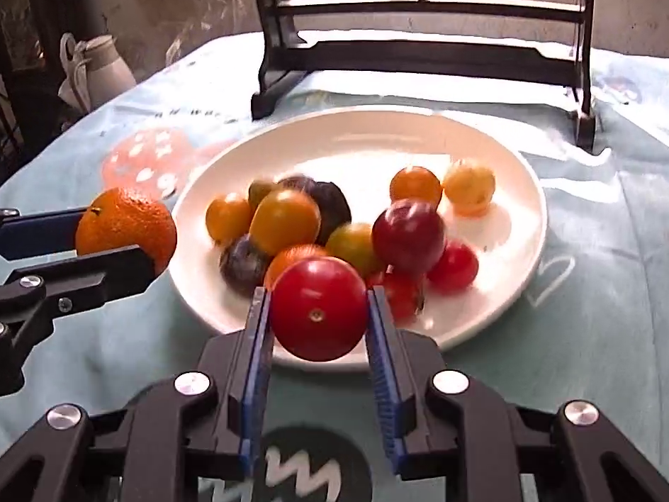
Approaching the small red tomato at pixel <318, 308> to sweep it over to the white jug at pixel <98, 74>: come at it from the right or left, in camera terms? right
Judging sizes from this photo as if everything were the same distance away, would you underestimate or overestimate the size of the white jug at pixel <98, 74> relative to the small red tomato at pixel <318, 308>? underestimate
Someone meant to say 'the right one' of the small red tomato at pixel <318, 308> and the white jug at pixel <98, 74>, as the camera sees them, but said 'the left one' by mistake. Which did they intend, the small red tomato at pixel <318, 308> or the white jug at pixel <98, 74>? the small red tomato
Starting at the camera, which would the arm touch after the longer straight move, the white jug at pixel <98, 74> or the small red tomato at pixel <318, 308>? the white jug
